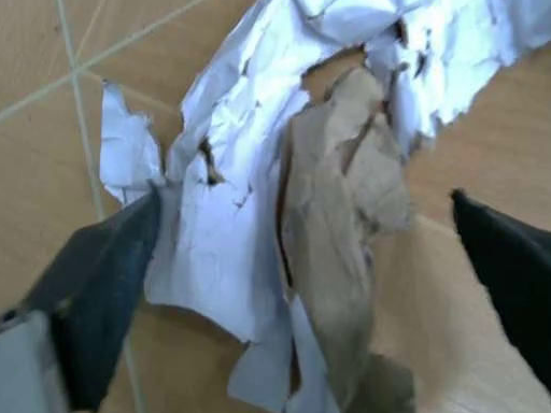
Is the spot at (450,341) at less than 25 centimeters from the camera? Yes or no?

yes

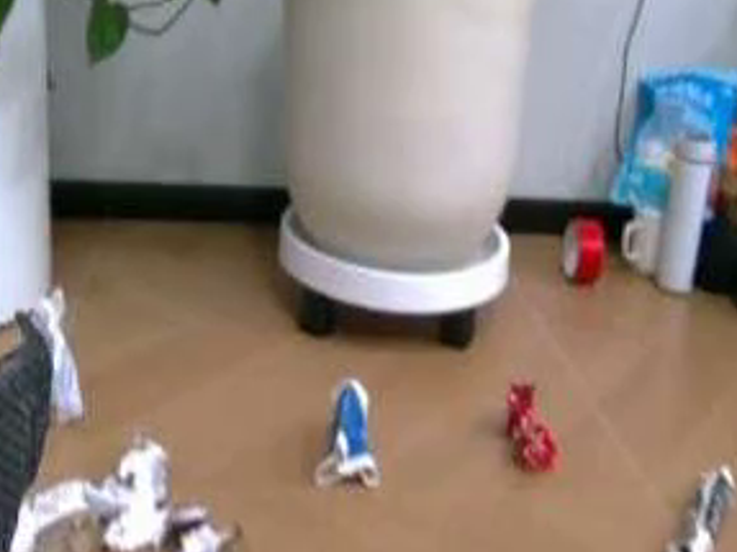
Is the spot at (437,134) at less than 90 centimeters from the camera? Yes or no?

no

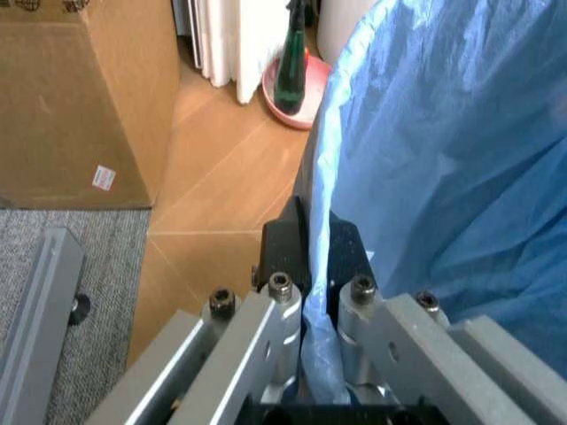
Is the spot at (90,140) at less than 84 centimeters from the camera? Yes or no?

yes

